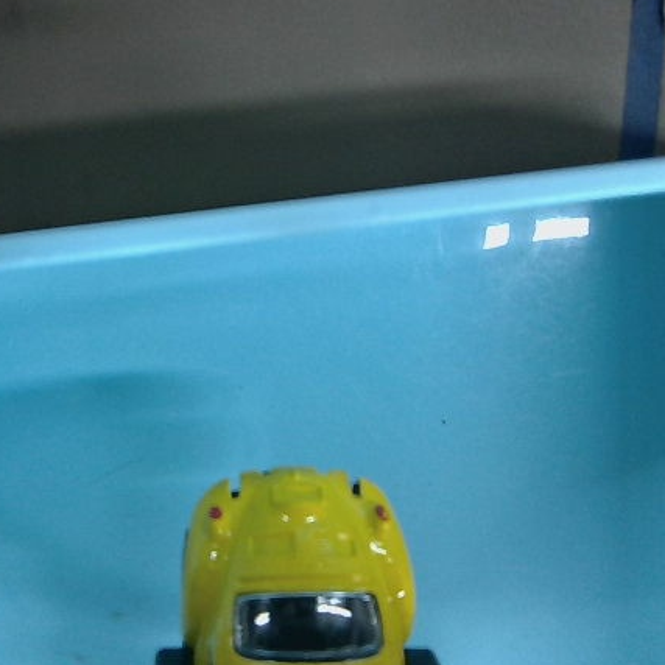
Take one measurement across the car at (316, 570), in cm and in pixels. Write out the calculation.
Physical size ≈ 4.2 cm
Opposite edges: (184, 570), (411, 570)
Size in pixels = 411 - 184 = 227 px
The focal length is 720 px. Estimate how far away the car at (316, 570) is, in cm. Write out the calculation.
Depth = focal length × physical size / size in pixels = 720 × 4.2 / 227 = 13.3 cm
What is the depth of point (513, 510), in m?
0.220
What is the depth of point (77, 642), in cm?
22.1
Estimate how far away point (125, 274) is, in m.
0.199
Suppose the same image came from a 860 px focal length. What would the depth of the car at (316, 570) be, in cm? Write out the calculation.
Depth = focal length × physical size / size in pixels = 860 × 4.2 / 227 = 15.9 cm
